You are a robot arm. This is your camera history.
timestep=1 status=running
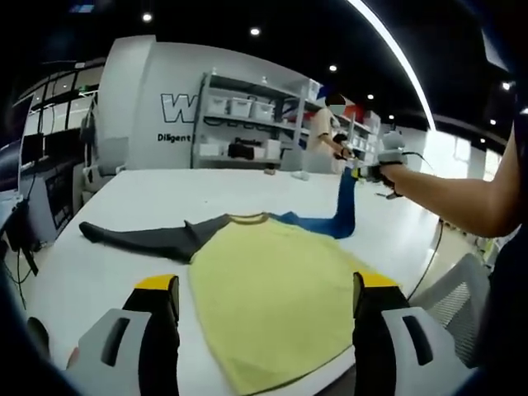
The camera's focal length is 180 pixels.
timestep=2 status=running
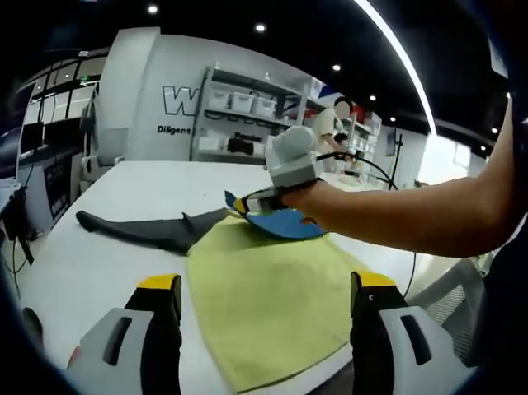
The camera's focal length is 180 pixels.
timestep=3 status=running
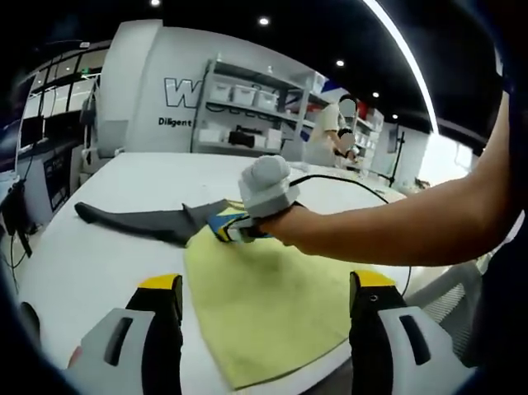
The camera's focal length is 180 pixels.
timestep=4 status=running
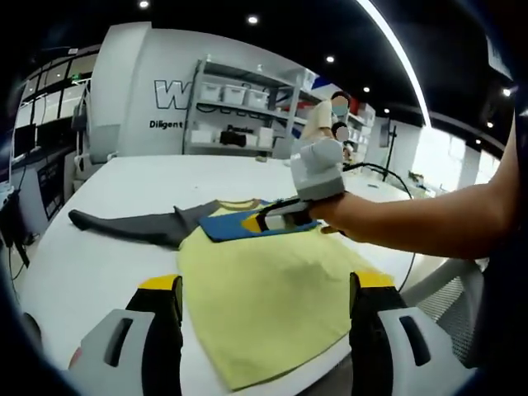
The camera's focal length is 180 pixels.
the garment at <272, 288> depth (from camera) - 240 millimeters.
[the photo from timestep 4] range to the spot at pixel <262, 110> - 2182 millimeters.
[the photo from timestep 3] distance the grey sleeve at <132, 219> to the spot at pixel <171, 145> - 2431 millimeters.
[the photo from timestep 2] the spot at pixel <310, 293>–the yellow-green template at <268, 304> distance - 77 millimeters.
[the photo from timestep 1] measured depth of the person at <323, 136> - 1556 millimeters.
